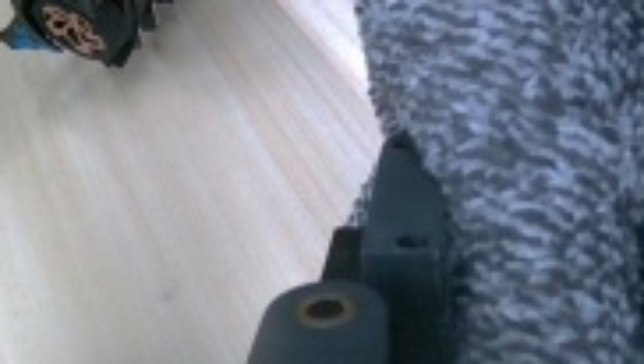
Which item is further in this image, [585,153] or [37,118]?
[37,118]

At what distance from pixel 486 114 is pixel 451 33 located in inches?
0.41

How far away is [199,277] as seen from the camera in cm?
20.0

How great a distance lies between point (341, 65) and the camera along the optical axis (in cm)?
21.7

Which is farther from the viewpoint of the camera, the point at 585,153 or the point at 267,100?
the point at 267,100

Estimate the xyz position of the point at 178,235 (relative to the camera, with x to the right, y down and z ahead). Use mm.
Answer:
(-35, 13, 207)

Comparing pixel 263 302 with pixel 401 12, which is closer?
pixel 401 12

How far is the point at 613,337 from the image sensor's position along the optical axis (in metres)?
0.072

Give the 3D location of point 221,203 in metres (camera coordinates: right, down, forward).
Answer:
(-0.025, 0.005, 0.208)

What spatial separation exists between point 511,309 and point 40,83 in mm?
202

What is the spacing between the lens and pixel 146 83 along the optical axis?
23.3cm

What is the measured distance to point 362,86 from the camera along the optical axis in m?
0.212

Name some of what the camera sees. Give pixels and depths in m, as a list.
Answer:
- sock (589, 72): 0.079 m

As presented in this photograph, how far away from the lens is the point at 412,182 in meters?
0.083

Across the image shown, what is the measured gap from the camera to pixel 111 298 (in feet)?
0.670

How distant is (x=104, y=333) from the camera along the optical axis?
201 millimetres

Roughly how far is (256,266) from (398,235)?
0.126m
